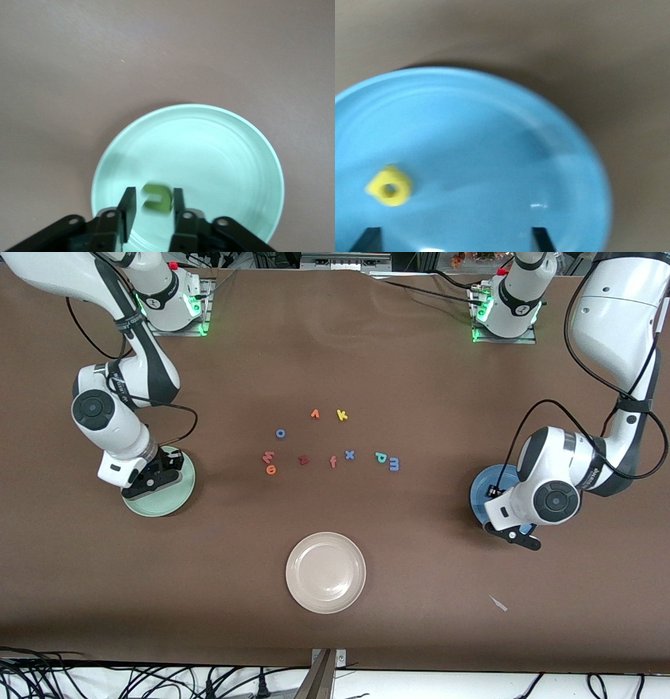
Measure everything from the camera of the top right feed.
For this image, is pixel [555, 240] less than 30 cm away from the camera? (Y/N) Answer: Y
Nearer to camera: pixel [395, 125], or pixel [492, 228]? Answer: pixel [395, 125]
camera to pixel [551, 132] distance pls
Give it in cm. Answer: 18.3 cm
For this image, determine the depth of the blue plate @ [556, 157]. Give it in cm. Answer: 19.4 cm
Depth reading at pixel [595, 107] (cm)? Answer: 19.3 cm
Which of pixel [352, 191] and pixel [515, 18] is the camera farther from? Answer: pixel [352, 191]
